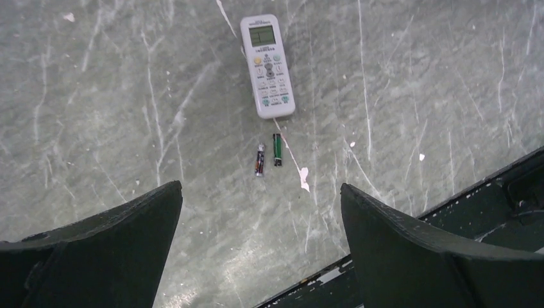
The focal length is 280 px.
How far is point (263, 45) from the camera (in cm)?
35.0
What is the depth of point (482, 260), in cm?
4.9
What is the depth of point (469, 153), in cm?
40.7
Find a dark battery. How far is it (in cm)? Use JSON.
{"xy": [276, 136], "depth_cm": 36.2}
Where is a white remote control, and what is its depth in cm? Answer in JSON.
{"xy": [261, 35], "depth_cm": 35.2}
